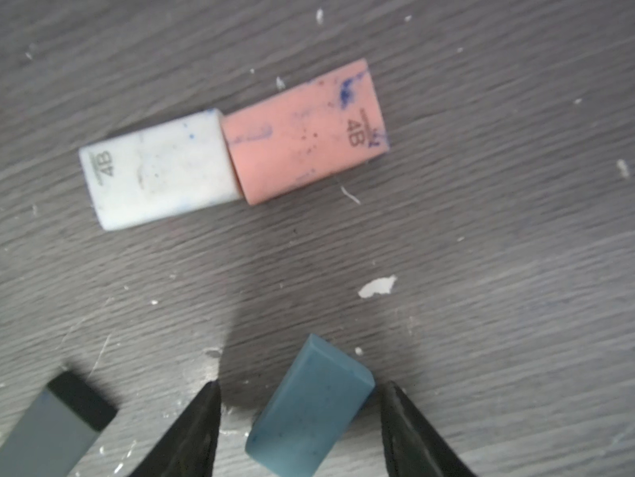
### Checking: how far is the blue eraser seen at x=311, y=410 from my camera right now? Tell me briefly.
Somewhere near 0.085 m.

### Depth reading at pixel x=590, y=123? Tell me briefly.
Around 0.081 m.

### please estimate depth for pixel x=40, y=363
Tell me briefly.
Close to 0.095 m.

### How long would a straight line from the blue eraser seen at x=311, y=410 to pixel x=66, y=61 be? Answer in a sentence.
It's about 0.128 m.

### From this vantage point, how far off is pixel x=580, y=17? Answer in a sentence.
Pixel x=580, y=17 sits about 0.078 m away.

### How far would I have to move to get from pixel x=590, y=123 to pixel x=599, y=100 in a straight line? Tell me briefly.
Just about 0.006 m.

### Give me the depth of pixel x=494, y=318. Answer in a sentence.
The camera is 0.089 m from pixel x=494, y=318.

